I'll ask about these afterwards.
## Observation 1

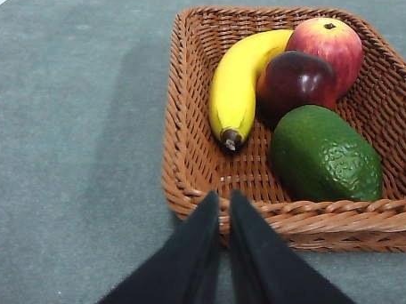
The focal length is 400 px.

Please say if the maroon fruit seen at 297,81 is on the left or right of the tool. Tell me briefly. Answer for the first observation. Confirmed: right.
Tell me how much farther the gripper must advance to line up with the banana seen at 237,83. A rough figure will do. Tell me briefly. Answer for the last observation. About 20 cm along the axis.
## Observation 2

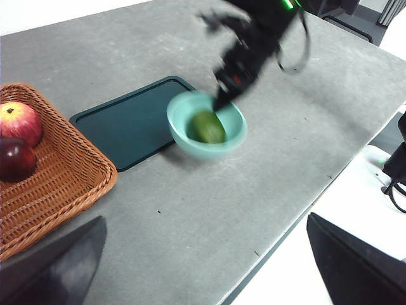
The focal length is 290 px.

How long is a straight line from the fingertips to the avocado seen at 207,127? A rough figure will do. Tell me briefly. My estimate: 36 cm.
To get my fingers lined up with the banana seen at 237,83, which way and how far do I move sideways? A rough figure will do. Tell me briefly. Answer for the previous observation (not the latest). Should be 1 cm right.
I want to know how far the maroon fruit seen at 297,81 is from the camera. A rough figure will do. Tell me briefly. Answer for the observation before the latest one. The depth is 31 cm.
